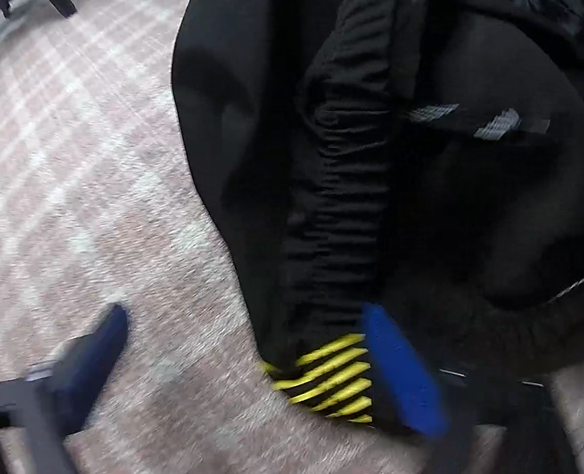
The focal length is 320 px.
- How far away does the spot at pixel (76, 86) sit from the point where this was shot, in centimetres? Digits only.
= 16.3
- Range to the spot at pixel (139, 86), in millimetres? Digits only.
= 158
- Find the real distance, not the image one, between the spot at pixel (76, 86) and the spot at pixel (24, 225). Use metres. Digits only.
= 0.102
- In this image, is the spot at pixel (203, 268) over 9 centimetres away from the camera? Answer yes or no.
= Yes.
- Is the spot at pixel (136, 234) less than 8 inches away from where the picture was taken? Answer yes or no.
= Yes.
